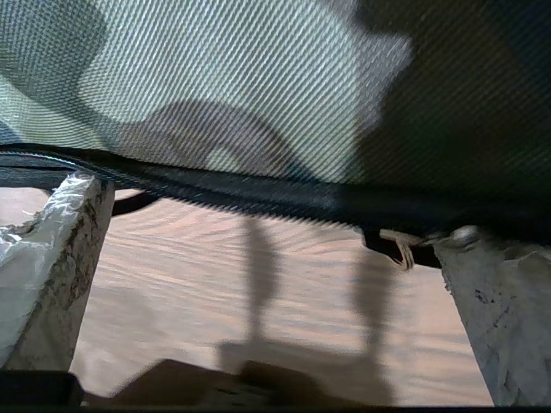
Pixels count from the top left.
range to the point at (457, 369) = 31.0 cm
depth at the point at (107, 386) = 50.8 cm
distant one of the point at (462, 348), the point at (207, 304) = the point at (207, 304)
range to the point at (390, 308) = 30.4 cm
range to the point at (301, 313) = 33.4 cm
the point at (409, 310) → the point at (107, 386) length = 41.7 cm
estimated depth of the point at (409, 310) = 29.9 cm
